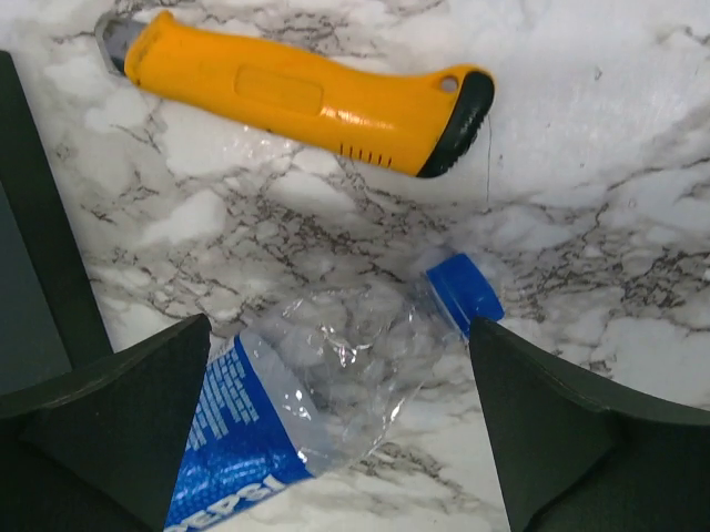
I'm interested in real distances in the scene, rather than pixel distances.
What's the straight distance from the spot at x=617, y=493 over to the spot at x=469, y=141?
Answer:
11.1 centimetres
I want the depth gap: how far behind the spot at x=617, y=493 is the spot at x=627, y=305?
Answer:
11.2 centimetres
ok so the spot at x=525, y=79 and the spot at x=416, y=436, which one is further away from the camera in this shot
Answer:
the spot at x=416, y=436
